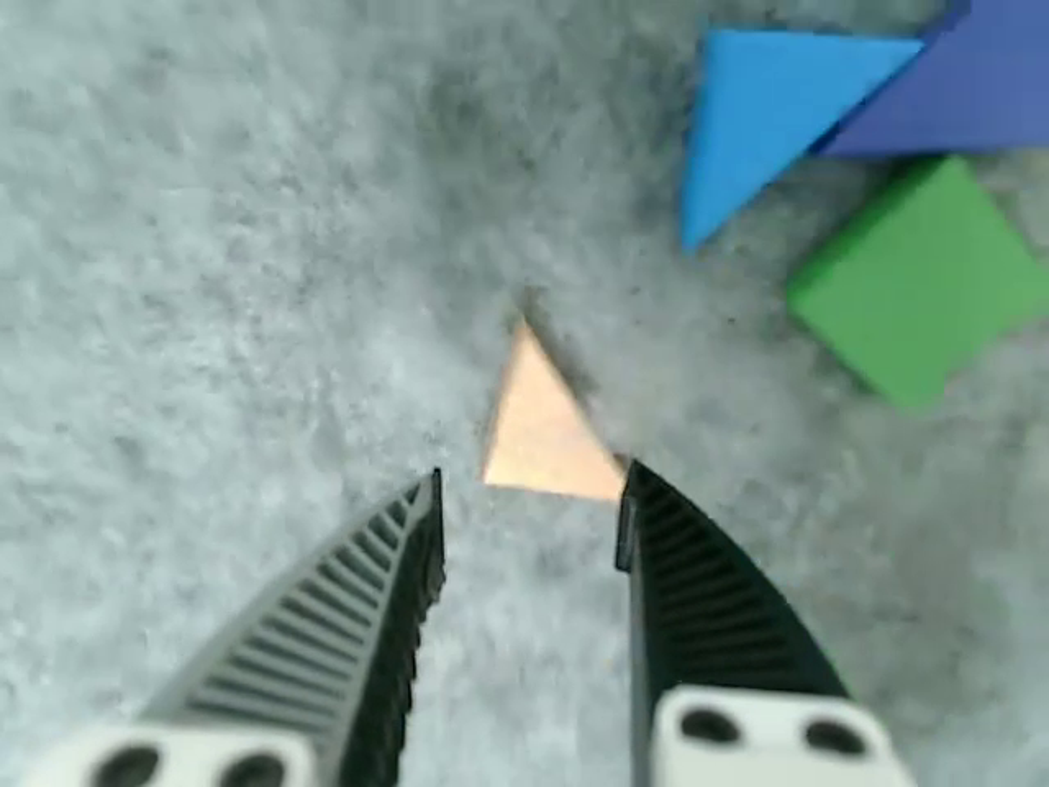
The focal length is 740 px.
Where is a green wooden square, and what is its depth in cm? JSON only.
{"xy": [918, 279], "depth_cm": 13.1}
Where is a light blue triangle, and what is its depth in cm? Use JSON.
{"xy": [762, 117], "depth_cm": 11.8}
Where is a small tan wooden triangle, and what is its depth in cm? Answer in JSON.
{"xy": [541, 435], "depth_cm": 14.7}
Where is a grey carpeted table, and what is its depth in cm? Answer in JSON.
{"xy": [213, 248], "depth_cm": 12.8}
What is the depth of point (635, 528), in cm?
11.2
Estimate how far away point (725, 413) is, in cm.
15.1
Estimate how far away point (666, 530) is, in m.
0.11
